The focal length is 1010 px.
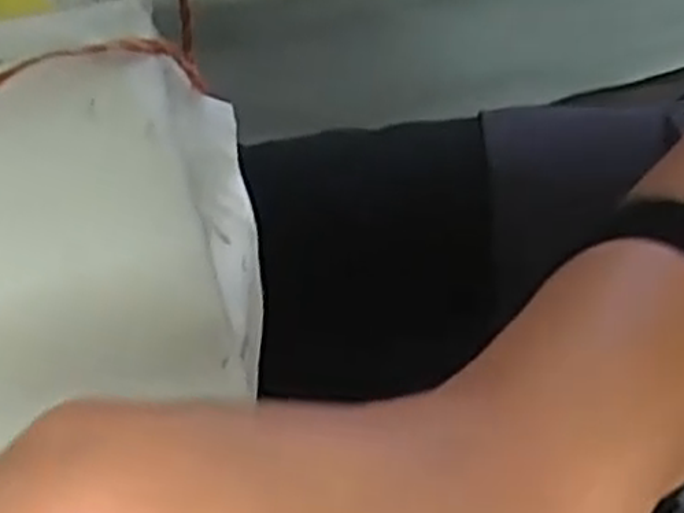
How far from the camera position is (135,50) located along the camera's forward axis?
1.057 ft

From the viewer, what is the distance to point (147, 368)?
29.0cm

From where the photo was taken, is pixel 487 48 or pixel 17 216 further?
pixel 487 48

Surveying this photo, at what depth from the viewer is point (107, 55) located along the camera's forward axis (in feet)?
1.04

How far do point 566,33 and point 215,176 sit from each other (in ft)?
1.65

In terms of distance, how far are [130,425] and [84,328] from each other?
0.441 ft

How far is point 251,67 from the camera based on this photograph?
26.92 inches

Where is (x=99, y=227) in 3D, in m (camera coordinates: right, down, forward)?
(-0.073, -0.009, 0.303)

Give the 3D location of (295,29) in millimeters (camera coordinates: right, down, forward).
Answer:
(-31, -148, 649)

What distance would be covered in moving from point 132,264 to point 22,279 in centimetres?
3.2

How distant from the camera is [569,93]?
2.936ft

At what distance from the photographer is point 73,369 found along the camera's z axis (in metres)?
0.28

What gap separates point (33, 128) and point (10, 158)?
1.2cm

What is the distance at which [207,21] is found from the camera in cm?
63.0

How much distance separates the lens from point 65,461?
158mm

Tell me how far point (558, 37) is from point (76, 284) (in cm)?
57.9

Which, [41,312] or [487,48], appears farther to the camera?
[487,48]

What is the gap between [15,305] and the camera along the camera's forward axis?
11.45 inches

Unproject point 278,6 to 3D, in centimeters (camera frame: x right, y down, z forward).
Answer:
(-4.0, -15.7, 62.1)

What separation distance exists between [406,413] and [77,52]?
0.580 ft
